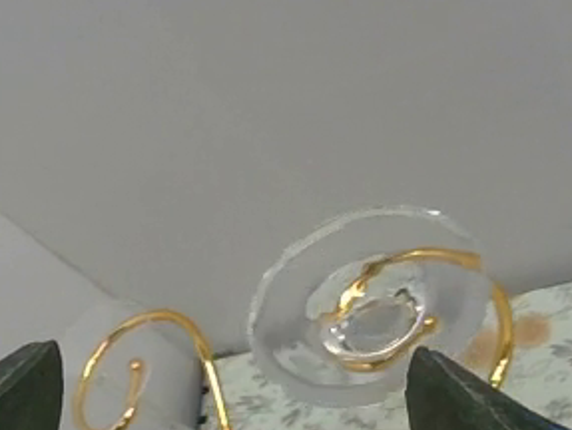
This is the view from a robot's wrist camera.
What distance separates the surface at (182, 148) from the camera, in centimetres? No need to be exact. About 50 cm
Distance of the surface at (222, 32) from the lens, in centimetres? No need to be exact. About 44 cm
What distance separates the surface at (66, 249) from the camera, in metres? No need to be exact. About 0.59 m
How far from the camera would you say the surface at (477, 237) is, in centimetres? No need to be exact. About 57 cm
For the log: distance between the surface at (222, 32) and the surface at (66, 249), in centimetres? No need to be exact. About 24 cm
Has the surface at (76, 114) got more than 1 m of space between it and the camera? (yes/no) No
